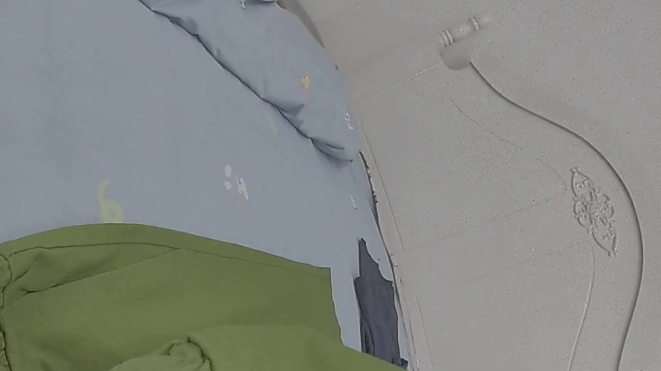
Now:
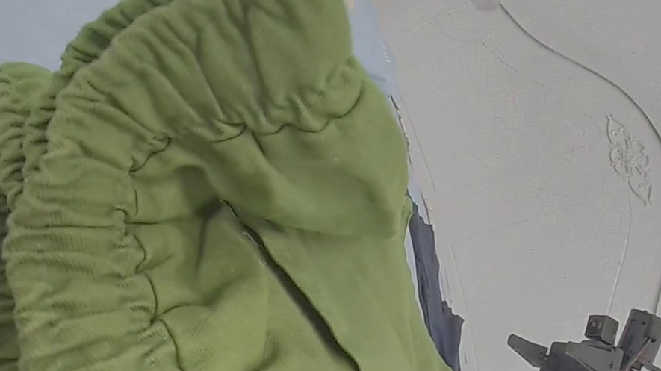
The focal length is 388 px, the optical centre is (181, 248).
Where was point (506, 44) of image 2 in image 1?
[472, 102]
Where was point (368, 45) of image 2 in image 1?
[326, 118]
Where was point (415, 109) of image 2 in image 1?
[385, 168]
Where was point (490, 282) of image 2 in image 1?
[453, 334]
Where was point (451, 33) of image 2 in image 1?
[421, 93]
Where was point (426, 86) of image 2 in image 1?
[396, 145]
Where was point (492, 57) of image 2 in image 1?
[459, 115]
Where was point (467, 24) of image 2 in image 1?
[437, 84]
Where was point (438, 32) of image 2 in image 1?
[409, 92]
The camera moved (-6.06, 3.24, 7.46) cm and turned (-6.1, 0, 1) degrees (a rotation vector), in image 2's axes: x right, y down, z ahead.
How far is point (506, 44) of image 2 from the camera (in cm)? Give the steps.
Match in image 1: (472, 102)
Lens distortion: too large to triangulate
Depth ≈ 79.8 cm
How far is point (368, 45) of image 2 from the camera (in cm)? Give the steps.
Match in image 1: (326, 118)
Lens distortion: too large to triangulate
Depth ≈ 62.6 cm
